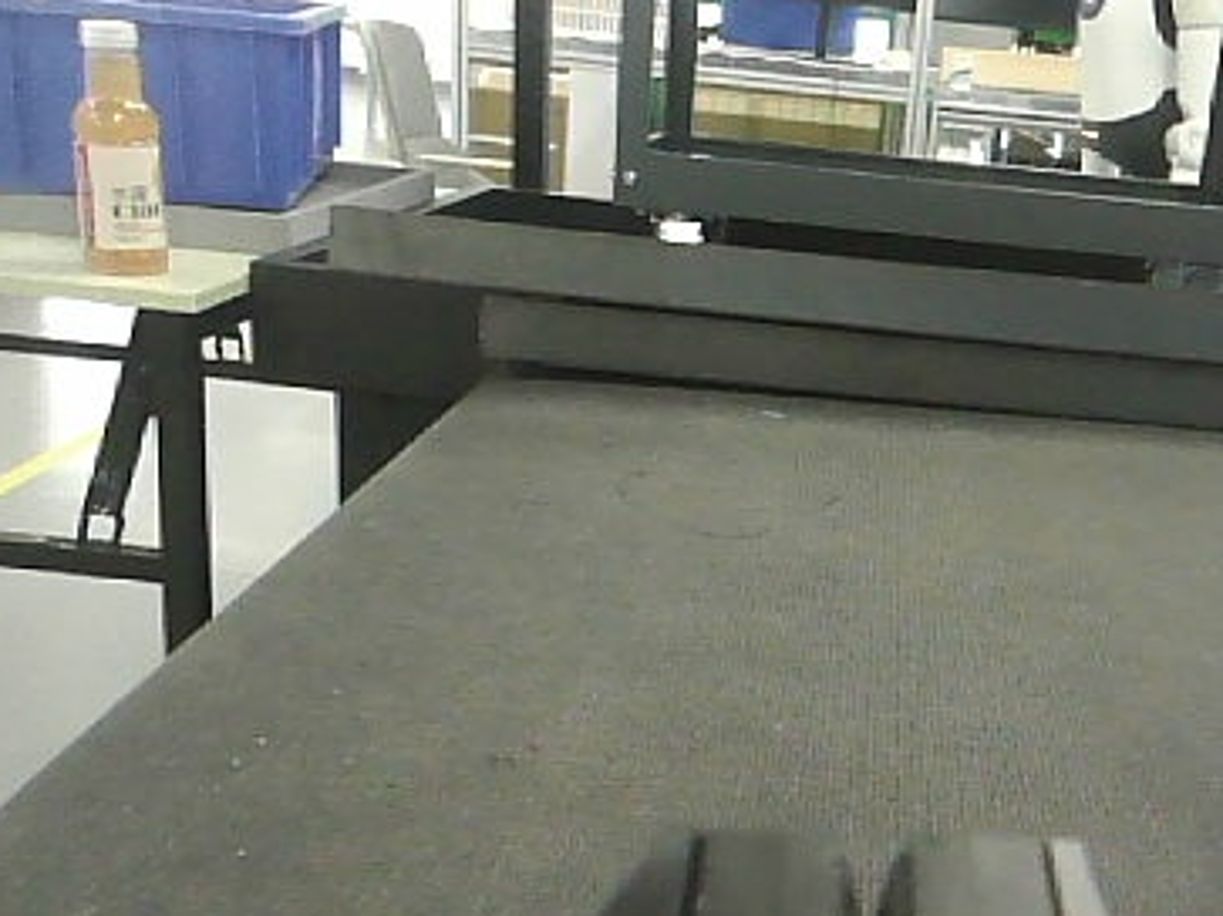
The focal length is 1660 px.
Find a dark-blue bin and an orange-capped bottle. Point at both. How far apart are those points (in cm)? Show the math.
Dark-blue bin: at (247, 95), depth ≈ 136.7 cm
Orange-capped bottle: at (119, 149), depth ≈ 123.8 cm
Offset across the image ≈ 9.3 cm
Depth offset = 136.7 − 123.8 = 12.9 cm
Straight-line distance = √(offset across the image² + depth offset²) = √(9.3² + 12.9²) = 15.9 cm
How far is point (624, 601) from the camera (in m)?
0.648
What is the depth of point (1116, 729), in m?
0.572
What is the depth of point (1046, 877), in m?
0.107
